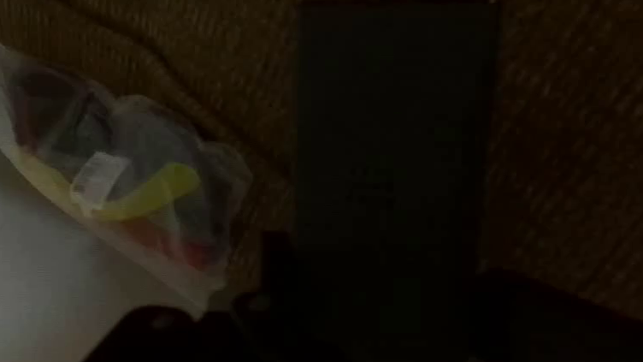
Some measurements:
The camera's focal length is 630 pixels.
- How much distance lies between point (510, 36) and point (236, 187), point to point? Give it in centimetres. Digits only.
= 9.7
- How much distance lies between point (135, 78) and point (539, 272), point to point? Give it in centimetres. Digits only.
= 15.5
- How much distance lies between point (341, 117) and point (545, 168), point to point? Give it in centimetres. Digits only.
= 6.4
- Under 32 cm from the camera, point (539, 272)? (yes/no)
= yes
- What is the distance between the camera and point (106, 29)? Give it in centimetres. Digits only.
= 23.1
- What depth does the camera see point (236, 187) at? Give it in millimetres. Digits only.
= 213
